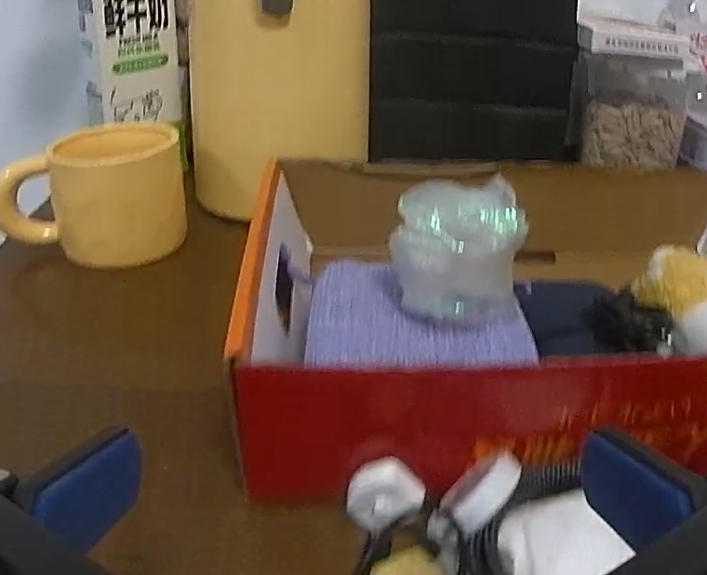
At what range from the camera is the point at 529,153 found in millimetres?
631

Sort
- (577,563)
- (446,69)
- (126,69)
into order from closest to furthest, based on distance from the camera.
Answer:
1. (577,563)
2. (126,69)
3. (446,69)

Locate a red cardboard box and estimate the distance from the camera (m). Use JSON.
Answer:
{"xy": [553, 404], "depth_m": 0.248}

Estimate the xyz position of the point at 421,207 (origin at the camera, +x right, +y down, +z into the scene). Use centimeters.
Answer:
(3.0, -3.5, 29.8)

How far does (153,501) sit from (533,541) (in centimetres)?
15.2

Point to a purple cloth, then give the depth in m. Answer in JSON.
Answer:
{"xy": [413, 332], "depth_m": 0.302}

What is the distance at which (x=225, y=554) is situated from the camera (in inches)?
9.81

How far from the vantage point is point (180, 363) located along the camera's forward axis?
36.1cm

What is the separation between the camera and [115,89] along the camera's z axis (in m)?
0.552

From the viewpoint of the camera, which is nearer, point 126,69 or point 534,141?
point 126,69

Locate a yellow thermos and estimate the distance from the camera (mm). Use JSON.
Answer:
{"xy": [277, 11], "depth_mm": 435}

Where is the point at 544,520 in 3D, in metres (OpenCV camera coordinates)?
(0.070, 0.086, 0.239)

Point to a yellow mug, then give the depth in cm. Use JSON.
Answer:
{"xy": [112, 199], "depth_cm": 43.2}

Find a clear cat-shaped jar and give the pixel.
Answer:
[458,246]

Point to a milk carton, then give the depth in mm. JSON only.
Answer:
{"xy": [129, 21], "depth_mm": 532}

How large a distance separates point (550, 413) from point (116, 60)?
0.465 m

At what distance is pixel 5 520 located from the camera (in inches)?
3.15

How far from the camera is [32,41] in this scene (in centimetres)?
70.5

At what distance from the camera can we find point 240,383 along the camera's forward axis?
0.780 ft

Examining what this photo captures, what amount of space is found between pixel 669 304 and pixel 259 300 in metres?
0.206

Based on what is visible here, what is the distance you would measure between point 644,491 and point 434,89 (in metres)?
0.547

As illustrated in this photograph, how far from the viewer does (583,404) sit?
0.249 m

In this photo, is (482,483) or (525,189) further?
(525,189)
